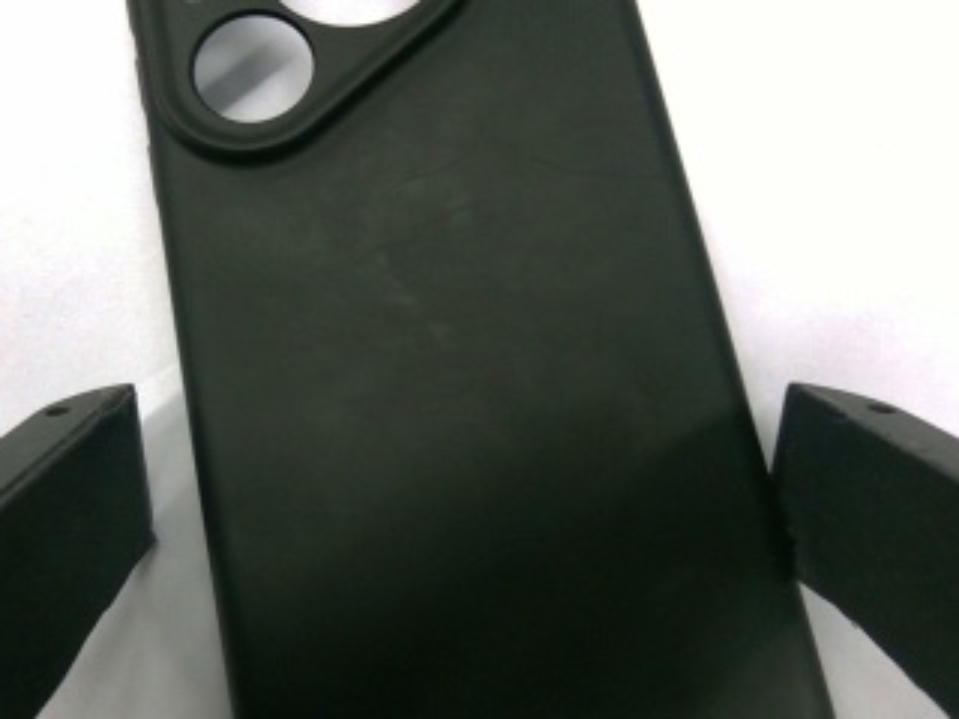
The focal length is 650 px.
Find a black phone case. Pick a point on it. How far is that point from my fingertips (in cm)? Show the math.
Where the fingertips would meet: pixel (459, 403), depth ≈ 11.4 cm
Black phone case: pixel (445, 372), depth ≈ 9.4 cm
Forward = object depth - fingertip depth = 9.4 - 11.4 = -2.0 cm
Right of the fingertips ≈ -0.4 cm
Down from the fingertips ≈ -0.6 cm
Total distance = √(forward² + right² + down²) = √((-2.0)² + (-0.4)² + (-0.6)²) = 2.1 cm
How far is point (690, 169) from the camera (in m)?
0.108
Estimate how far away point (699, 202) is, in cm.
10.7
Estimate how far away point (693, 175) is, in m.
0.108
